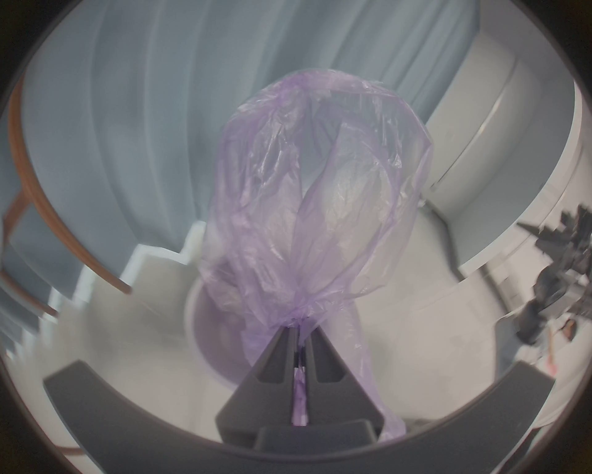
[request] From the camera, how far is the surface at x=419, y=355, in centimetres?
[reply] around 45.2 cm
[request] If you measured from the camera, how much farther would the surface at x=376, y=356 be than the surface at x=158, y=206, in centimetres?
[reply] around 15.1 cm
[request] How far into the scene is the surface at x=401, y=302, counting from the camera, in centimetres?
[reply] around 59.3 cm
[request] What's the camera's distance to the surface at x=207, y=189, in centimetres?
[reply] around 39.4 cm
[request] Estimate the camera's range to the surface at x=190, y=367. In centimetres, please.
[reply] around 27.2 cm
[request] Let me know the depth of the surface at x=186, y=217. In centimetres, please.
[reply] around 38.6 cm
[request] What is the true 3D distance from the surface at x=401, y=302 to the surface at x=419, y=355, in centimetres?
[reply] around 24.3 cm
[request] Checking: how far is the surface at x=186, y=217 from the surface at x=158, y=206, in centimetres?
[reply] around 12.1 cm
